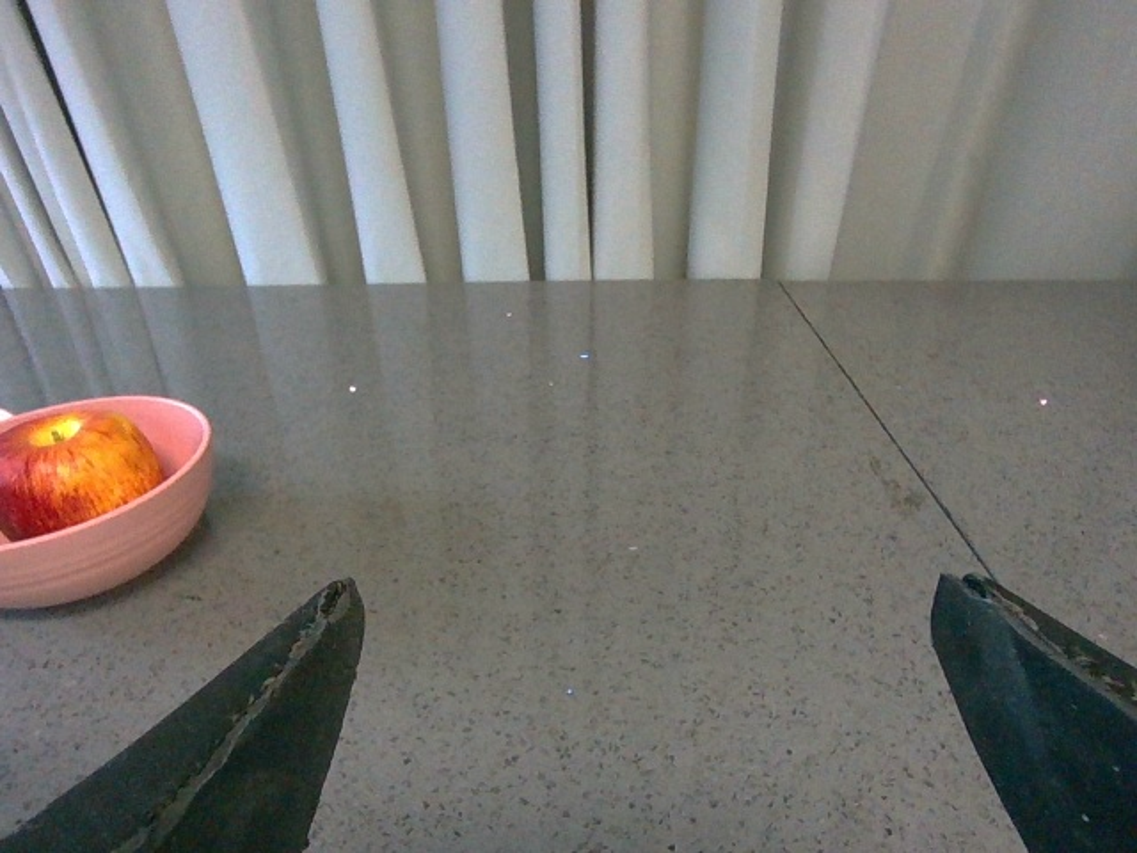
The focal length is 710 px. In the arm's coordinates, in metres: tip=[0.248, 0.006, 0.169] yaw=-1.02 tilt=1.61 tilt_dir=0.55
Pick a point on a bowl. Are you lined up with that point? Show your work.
Bowl: at (107, 535)
Going straight down, the gripper lands: below the picture
Gap right in the picture ≈ -0.211 m
Gap up in the picture ≈ 0.169 m
Picture right, in the arm's axes = (cos(yaw), sin(yaw)) = (cos(-1.02), sin(-1.02)) = (0.523, -0.852)
Picture up, in the arm's axes = (-sin(yaw), cos(yaw)) = (0.852, 0.523)
Move = gap right × picture right + gap up × picture up = -0.211 × (0.523, -0.852) + 0.169 × (0.852, 0.523) = (0.034, 0.268) m
Goal = tip + move = (0.248, 0.006) + (0.034, 0.268) = (0.282, 0.274) m
Distance to move = √(0.034² + 0.268²) = 0.270 m
Lined up (within 0.02 m)? 0.270 ≥ 0.02, so no
